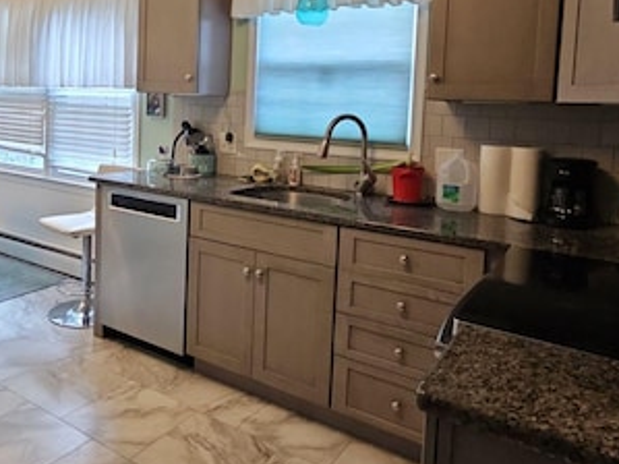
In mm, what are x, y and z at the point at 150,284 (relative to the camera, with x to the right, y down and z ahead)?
(-840, 257, 2884)

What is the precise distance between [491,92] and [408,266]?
765 millimetres

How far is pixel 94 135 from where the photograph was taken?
12.9 ft

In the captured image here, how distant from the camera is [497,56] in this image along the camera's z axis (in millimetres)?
2219

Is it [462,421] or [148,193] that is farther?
[148,193]

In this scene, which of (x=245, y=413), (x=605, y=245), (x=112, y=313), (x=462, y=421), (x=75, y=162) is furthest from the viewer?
(x=75, y=162)

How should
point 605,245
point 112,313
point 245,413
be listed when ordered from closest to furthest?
point 605,245, point 245,413, point 112,313

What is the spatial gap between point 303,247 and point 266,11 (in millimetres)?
1373

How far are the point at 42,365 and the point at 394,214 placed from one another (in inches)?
74.1

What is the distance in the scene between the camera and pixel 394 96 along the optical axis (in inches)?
110

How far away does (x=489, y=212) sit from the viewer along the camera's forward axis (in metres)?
2.48

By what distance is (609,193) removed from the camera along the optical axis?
7.96 feet

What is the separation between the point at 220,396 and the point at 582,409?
2007mm

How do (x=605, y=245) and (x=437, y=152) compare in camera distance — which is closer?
(x=605, y=245)

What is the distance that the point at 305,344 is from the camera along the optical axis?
248 cm

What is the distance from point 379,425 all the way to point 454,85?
4.53ft

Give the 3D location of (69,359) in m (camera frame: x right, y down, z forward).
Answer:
(-1.25, 0.64, 2.87)

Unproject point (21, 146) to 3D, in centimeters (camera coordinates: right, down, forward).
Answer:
(-244, -72, 438)

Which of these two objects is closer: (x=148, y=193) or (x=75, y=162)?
(x=148, y=193)

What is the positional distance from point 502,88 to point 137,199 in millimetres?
1796

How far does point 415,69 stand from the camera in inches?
107

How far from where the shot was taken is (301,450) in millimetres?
2365

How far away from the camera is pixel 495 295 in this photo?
1.42m
